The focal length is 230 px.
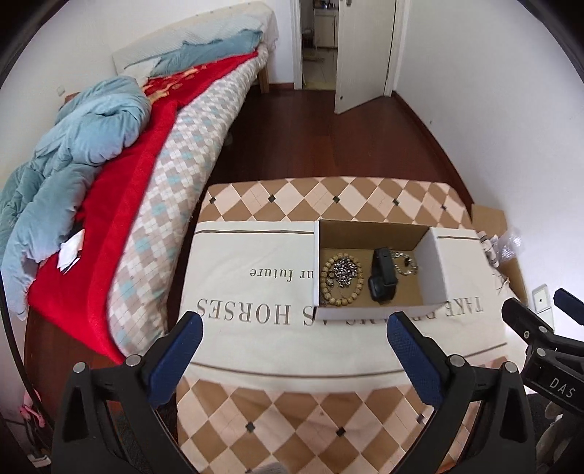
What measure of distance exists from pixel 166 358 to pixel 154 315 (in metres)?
0.338

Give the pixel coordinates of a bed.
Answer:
[175,175]

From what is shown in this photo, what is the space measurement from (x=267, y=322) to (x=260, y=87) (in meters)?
2.073

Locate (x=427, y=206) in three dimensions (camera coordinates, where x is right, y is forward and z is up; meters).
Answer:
(0.276, 0.398, 0.083)

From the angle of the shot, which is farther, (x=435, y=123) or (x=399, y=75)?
(x=399, y=75)

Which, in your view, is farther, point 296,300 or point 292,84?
point 292,84

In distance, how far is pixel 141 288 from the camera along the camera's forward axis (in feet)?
1.069

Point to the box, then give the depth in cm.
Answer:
[380, 312], 25.7 cm

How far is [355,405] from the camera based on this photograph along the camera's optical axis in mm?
236

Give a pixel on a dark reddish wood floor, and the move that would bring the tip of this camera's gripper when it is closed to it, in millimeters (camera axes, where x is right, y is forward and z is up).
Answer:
[310, 139], offset (105, 1122, 695)

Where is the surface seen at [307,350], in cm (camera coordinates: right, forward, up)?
(1.9, 28.0, -14.0)

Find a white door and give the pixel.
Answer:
[365,51]

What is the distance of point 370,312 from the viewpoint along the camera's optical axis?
0.255m

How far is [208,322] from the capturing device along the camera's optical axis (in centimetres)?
30.1

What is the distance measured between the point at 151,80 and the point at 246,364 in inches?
77.02

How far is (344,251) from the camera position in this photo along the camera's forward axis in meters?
0.354

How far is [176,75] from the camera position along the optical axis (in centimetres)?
102.1

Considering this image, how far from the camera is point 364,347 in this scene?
0.278 meters

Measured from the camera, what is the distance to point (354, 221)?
0.979ft

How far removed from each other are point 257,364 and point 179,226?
31.8 cm

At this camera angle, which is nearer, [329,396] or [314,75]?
[329,396]
